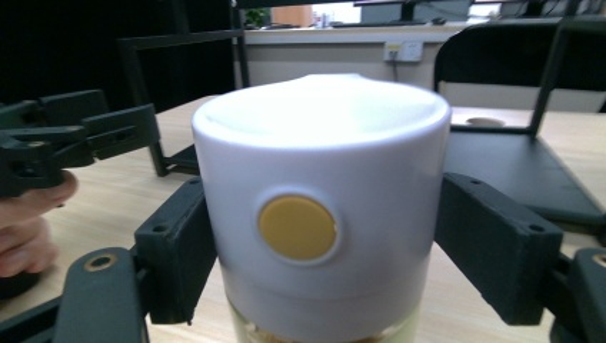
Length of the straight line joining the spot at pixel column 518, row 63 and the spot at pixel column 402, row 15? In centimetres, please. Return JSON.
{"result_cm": 113.1}
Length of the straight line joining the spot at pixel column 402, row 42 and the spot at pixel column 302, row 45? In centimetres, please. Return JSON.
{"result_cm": 50.9}
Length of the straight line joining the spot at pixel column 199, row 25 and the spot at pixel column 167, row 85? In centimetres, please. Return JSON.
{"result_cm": 35.2}
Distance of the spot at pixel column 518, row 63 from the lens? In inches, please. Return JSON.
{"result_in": 33.4}
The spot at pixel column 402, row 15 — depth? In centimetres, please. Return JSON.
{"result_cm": 179.9}
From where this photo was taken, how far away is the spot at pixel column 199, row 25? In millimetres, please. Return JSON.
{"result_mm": 1488}
